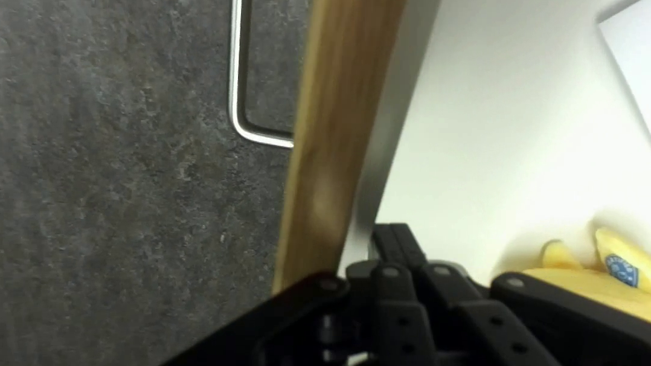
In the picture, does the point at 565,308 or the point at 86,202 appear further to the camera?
the point at 86,202

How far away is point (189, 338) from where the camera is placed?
4.986 ft

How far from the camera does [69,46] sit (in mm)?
977

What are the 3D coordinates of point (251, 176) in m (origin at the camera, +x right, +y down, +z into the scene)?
(-0.190, -0.018, 1.127)

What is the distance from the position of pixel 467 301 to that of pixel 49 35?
1.137m

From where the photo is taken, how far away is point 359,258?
15.8 centimetres

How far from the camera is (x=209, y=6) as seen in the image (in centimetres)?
90.8

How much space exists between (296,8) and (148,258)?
86.1 cm

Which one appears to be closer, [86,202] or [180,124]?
[180,124]

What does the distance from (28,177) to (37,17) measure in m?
0.464

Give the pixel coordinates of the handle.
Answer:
(238, 69)

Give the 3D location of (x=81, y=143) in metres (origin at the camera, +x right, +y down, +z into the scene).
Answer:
(-0.628, -0.102, 1.114)

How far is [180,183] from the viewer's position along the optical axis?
1.159 meters

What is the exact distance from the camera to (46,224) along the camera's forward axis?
127.6 centimetres

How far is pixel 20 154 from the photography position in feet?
3.774

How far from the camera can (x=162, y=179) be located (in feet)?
3.795

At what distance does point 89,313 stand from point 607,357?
1.691 meters

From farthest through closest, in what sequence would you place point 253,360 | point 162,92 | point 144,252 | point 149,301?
point 149,301, point 144,252, point 162,92, point 253,360
